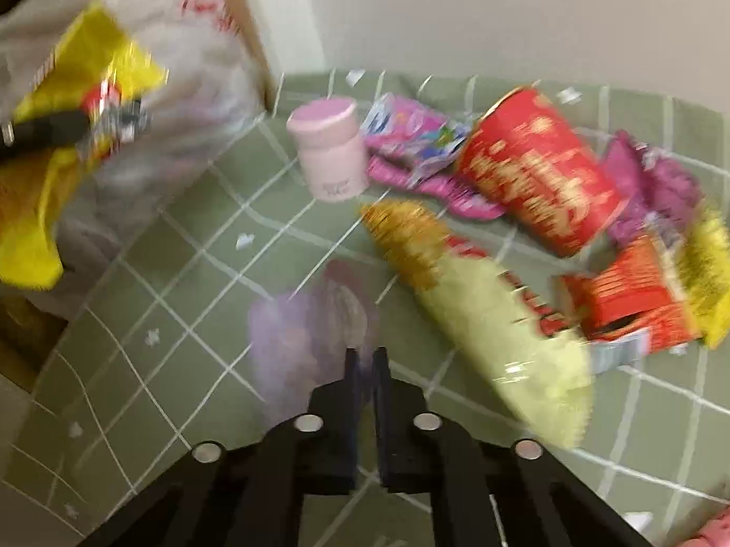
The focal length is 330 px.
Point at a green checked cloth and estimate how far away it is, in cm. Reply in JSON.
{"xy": [177, 292], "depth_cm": 20.3}
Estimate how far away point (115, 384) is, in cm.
16.1
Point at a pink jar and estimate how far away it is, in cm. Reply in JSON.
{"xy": [330, 149], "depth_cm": 20.1}
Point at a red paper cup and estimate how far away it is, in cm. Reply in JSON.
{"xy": [536, 176], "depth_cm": 13.6}
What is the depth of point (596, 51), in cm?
12.9
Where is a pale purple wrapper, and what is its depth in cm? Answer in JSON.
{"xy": [299, 335], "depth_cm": 16.1}
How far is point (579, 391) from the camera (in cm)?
9.8
